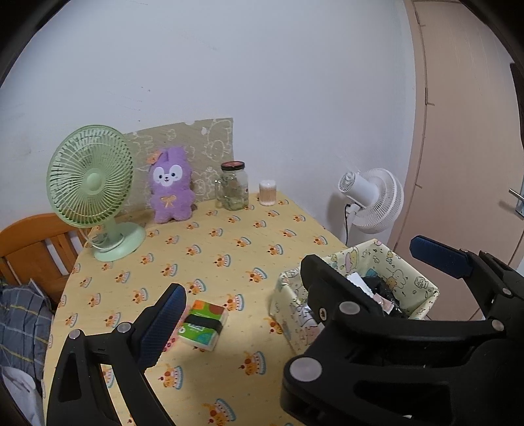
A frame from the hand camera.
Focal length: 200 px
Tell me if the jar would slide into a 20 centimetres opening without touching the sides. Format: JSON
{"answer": true}

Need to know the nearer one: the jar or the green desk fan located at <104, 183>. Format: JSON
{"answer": "green desk fan"}

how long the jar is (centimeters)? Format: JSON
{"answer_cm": 15.0}

